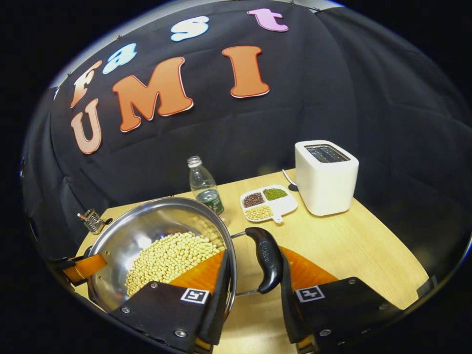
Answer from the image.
Edge to edge, the little divided dish spans 159 millimeters.
Ranking the white toaster and the little divided dish by depth, the farther comes out as the little divided dish.
